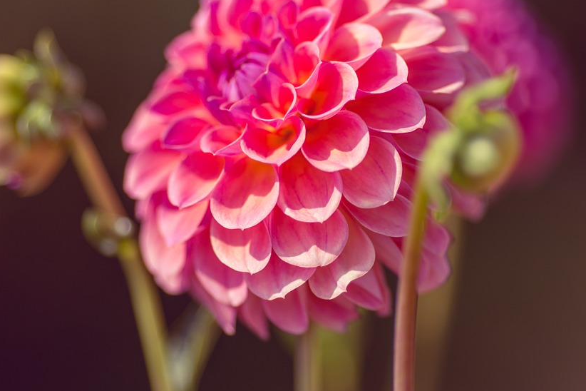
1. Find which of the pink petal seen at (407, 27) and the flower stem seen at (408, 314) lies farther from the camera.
the pink petal
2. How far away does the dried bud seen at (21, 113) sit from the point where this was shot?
10.9 in
